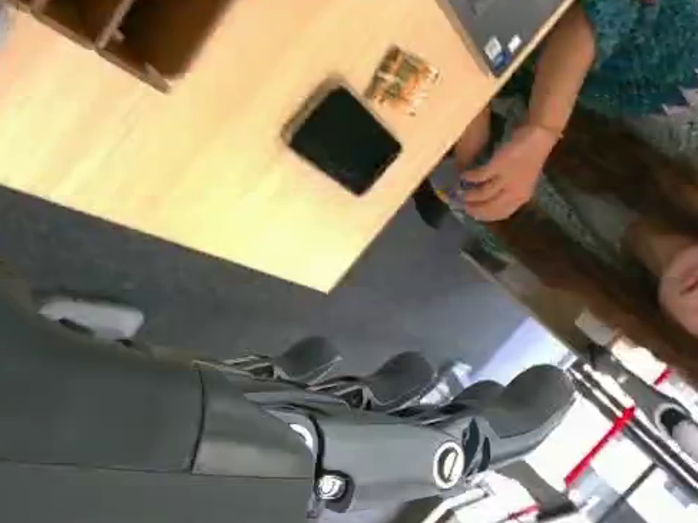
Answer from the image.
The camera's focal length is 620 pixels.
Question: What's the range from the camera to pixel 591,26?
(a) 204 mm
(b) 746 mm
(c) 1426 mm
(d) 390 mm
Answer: b

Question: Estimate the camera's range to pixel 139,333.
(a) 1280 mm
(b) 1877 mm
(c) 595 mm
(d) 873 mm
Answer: b

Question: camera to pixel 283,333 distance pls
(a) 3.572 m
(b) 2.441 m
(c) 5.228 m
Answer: b

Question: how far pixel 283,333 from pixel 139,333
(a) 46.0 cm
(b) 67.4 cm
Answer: b

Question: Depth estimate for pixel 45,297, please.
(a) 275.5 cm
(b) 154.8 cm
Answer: b

